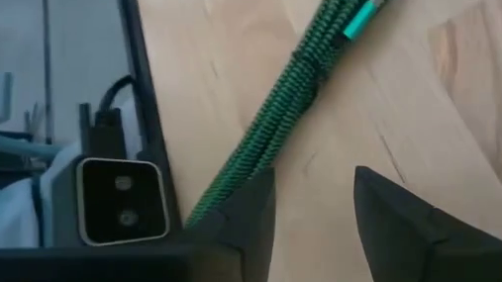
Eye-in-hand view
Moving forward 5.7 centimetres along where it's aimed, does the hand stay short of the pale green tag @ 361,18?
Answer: No.
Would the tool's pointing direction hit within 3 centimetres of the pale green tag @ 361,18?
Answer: No.
